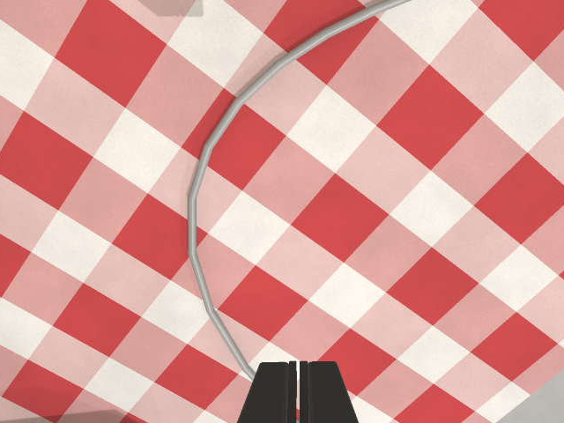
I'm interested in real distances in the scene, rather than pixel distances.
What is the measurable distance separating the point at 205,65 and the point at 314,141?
5.2 cm

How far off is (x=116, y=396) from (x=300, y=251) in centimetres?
12.9

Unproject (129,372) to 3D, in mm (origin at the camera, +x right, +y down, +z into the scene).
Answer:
(-77, 82, 261)

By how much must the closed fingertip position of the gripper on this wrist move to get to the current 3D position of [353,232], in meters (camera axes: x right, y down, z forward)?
(0.029, -0.023, 0.122)

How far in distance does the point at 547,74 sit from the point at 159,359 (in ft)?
0.725

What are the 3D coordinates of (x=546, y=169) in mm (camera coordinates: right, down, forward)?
(113, -18, 208)

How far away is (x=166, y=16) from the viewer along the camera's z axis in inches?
7.50

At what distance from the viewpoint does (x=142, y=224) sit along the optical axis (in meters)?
0.226

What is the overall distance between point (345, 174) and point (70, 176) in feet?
0.384

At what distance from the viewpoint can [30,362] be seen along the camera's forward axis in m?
0.261

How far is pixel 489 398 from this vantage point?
0.854ft

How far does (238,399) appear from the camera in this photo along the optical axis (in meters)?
0.266

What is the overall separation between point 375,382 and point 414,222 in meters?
0.093

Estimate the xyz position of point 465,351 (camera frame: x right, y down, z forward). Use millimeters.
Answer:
(93, 71, 248)

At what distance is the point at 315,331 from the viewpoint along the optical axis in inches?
9.71

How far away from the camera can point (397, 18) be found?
18.7cm

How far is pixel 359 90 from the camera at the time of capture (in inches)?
7.80

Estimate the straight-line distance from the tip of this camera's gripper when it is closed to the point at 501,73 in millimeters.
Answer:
151

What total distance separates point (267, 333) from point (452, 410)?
11.0 cm

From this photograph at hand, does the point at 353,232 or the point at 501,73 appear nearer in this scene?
the point at 501,73

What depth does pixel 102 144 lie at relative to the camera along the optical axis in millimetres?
212
